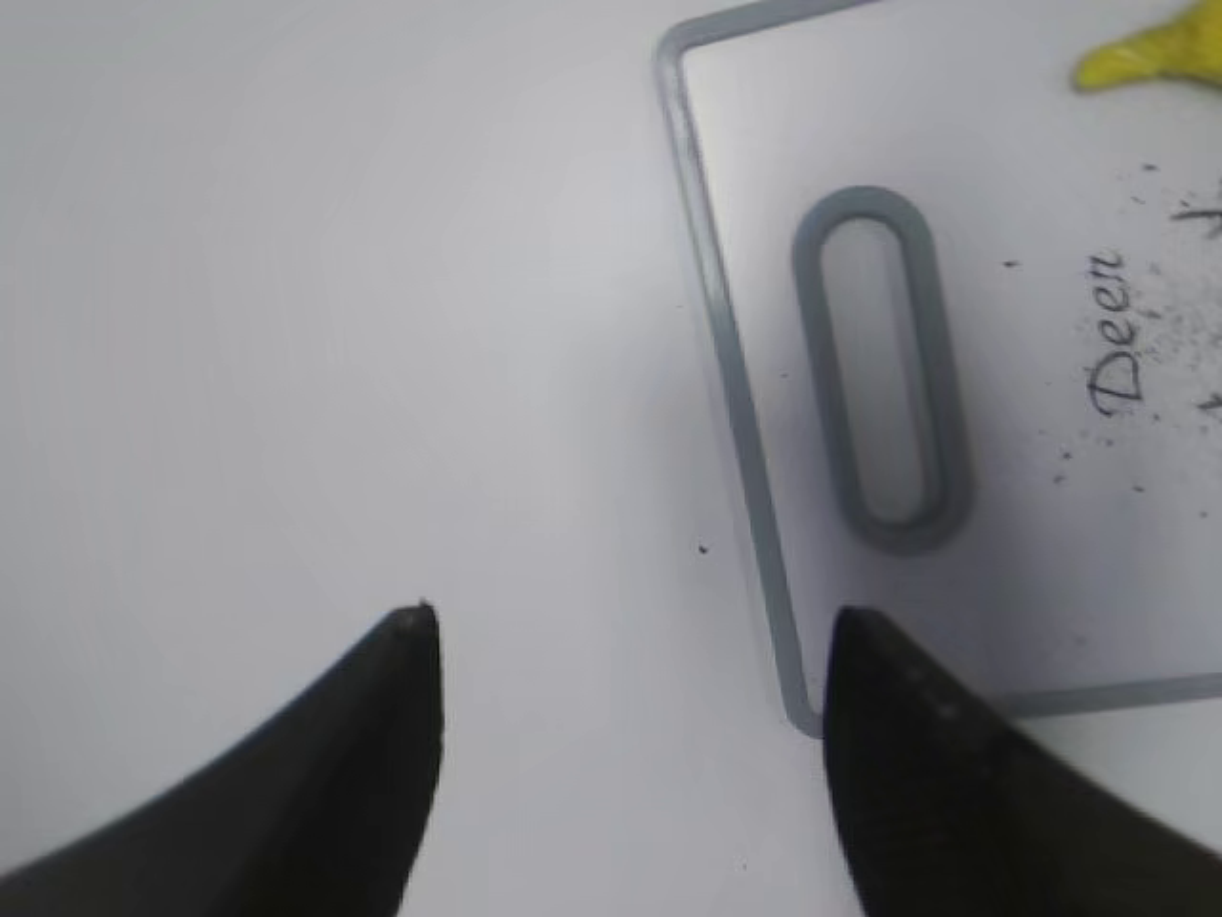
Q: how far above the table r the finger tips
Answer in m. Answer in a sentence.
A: I'd estimate 0.18 metres.
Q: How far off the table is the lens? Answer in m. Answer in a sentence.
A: It's 0.29 metres up.
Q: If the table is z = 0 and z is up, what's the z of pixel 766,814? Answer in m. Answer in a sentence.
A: Its height is 0.00 metres.
